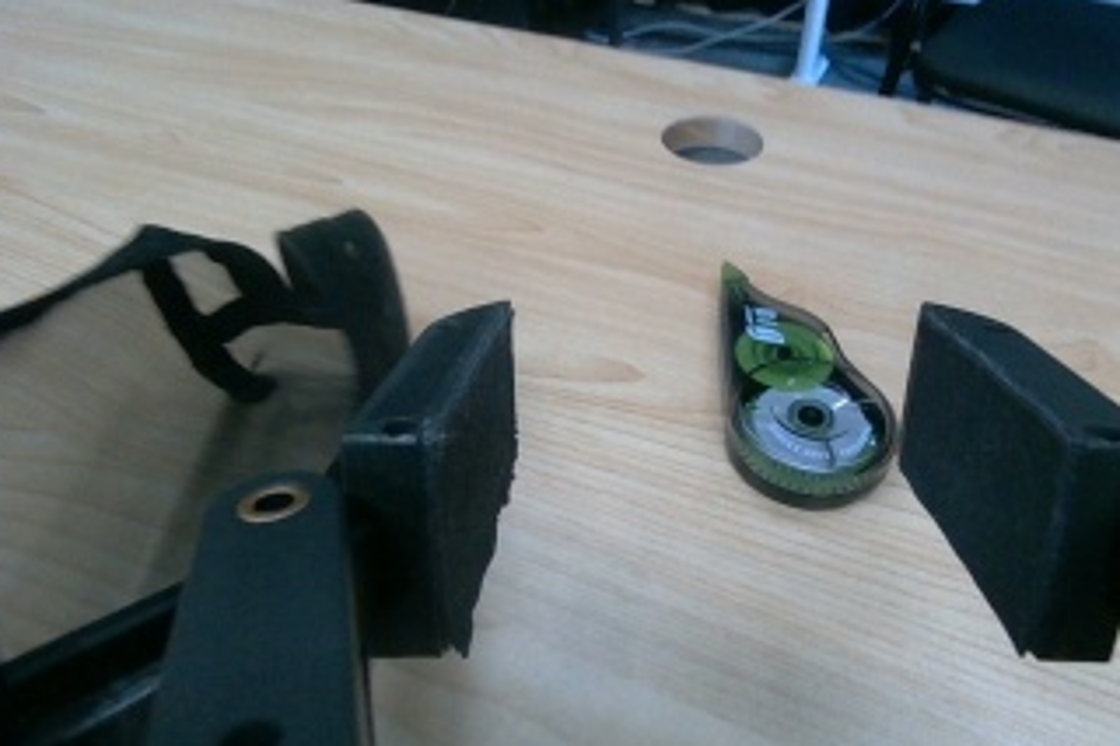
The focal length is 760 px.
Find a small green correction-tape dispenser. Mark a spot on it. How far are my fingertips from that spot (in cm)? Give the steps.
Where the fingertips would meet: at (696, 373), depth ≈ 11.2 cm
Small green correction-tape dispenser: at (810, 439), depth ≈ 21.4 cm
Ahead = object depth - fingertip depth = 21.4 - 11.2 = 10.2 cm
Right of the fingertips ≈ 4.0 cm
Down from the fingertips ≈ 2.5 cm
Straight-line distance = √(ahead² + right² + down²) = √(10.2² + 4.0² + 2.5²) = 11.2 cm
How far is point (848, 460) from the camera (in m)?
0.209
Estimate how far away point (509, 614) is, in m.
0.188
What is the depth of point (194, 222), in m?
0.310
